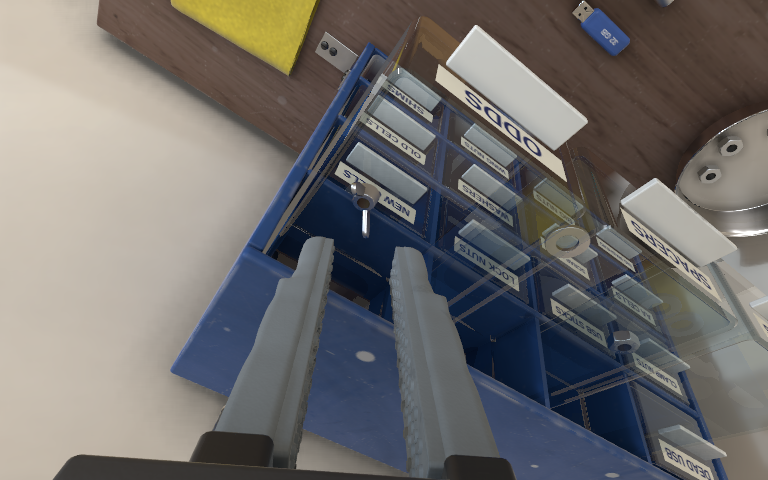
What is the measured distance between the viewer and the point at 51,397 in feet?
0.855

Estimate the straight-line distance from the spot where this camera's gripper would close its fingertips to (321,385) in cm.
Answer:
12.9

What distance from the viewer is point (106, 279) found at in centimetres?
31.7

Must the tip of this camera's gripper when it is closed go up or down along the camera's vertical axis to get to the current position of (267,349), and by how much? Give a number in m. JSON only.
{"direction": "down", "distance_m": 0.017}

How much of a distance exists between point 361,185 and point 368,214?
0.82 inches

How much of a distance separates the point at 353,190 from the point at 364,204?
0.025 metres

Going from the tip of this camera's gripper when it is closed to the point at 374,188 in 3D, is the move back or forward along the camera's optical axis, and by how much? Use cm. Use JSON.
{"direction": "forward", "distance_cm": 6.5}

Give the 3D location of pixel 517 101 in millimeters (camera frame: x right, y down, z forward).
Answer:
(50, -52, 153)

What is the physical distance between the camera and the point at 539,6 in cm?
35.8

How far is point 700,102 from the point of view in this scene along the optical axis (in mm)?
388

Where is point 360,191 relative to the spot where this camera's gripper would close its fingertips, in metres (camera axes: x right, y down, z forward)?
(-0.004, -0.035, 0.053)

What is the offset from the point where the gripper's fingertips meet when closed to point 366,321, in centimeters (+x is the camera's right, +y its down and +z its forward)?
(0.0, 3.3, 3.8)

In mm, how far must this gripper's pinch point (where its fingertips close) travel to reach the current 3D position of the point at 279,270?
47

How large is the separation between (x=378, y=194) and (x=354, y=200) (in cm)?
1.4

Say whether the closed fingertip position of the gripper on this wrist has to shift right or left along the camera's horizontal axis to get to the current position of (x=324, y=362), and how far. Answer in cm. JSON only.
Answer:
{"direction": "left", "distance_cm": 2.6}

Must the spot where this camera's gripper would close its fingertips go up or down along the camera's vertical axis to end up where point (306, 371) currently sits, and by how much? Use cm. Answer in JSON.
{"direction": "down", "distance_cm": 2.1}

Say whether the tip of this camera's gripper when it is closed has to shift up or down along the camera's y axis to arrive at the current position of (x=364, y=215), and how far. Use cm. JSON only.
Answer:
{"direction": "up", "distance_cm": 2.3}

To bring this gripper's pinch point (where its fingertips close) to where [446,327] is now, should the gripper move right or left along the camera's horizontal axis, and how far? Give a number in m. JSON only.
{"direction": "right", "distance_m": 0.026}

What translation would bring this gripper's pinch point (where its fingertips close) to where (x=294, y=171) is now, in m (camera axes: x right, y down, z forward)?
(-0.043, -0.048, 0.068)

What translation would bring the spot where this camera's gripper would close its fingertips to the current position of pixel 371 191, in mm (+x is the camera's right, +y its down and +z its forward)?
(2, -36, 63)
